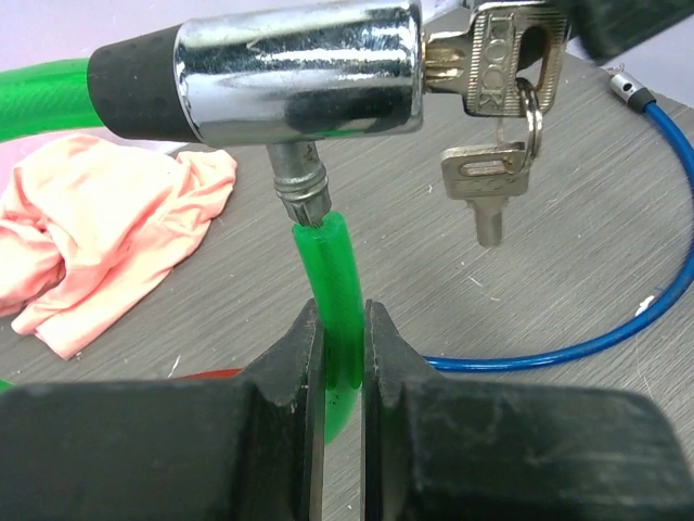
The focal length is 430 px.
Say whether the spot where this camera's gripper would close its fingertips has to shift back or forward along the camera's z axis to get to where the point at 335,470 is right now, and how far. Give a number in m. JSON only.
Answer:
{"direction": "forward", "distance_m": 0.196}

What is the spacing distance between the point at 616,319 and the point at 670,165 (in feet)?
0.732

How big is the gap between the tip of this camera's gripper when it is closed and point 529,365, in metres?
0.278

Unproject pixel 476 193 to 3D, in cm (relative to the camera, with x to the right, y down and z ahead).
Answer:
(2.7, -1.4, 8.9)

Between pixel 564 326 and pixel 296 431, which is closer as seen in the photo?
pixel 296 431

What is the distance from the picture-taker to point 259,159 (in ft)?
1.926

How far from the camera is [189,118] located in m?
0.071

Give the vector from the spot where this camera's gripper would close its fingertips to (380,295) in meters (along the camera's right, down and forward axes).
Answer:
(0.036, 0.017, 0.285)

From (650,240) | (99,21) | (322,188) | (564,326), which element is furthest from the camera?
(99,21)

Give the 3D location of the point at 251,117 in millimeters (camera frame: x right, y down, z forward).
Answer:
(-16, -24, 69)

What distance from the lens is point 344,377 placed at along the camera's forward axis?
4.75 inches

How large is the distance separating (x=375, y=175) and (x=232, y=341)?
264mm

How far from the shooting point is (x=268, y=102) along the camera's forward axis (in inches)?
2.65

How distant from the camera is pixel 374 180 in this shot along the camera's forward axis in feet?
1.740

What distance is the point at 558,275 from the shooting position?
1.373 feet

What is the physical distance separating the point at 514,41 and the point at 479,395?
63 millimetres

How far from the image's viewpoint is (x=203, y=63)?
67mm

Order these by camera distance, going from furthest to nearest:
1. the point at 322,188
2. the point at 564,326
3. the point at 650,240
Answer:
the point at 650,240 > the point at 564,326 > the point at 322,188

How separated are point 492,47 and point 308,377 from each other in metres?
0.069

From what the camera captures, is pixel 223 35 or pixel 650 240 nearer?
pixel 223 35

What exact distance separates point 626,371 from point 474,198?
13.97 inches

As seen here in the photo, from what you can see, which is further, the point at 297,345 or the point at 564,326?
the point at 564,326

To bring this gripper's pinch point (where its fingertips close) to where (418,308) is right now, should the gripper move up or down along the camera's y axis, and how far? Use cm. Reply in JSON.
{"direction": "down", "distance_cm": 2.9}

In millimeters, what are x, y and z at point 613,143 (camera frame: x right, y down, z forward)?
(322, -143, 510)

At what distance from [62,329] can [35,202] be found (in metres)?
0.139

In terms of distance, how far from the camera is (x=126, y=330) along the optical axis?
45.5 centimetres

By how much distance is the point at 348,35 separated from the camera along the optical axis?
0.063 meters
